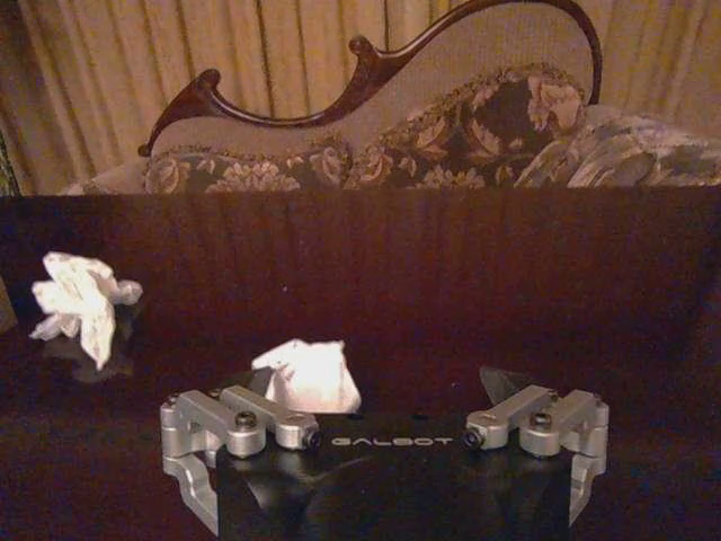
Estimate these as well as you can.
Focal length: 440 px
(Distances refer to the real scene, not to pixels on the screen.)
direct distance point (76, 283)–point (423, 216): 297 millimetres.
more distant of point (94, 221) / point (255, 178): Point (255, 178).
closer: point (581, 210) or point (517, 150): Point (581, 210).
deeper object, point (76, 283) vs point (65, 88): Point (65, 88).
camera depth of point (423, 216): 434 millimetres.
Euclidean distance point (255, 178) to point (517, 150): 841 millimetres.
